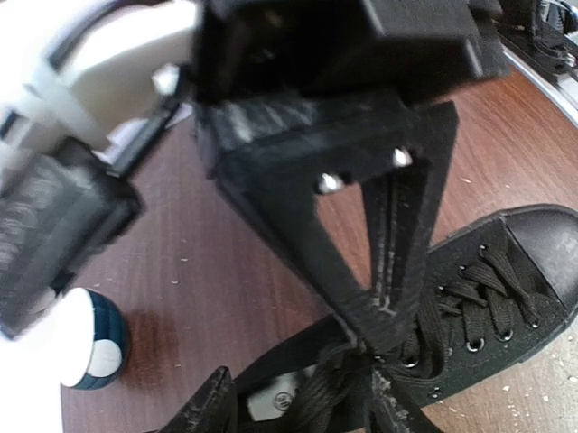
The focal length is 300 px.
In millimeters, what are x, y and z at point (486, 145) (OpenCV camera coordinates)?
(152, -64, 206)

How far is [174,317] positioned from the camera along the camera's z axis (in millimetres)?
273

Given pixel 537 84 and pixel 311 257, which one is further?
pixel 537 84

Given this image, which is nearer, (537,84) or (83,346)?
(537,84)

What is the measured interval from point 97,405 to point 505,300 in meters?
0.422

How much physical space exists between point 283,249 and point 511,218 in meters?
0.149

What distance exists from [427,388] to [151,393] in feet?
0.850

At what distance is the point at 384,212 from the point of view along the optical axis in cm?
9.5

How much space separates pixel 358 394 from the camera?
0.423 feet

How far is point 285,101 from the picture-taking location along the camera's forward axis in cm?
5.7

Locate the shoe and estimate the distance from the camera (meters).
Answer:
[542, 262], 0.123 meters

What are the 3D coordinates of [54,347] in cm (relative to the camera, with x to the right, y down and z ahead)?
(-28.2, 14.3, 25.7)

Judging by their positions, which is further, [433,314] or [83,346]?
[83,346]

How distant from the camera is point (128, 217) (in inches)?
2.61

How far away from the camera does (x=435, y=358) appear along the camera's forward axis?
0.399 feet

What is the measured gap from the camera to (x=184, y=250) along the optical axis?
0.304 metres

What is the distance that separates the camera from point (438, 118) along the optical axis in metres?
0.073

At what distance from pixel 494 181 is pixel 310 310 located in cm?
16.9

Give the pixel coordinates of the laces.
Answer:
(470,290)
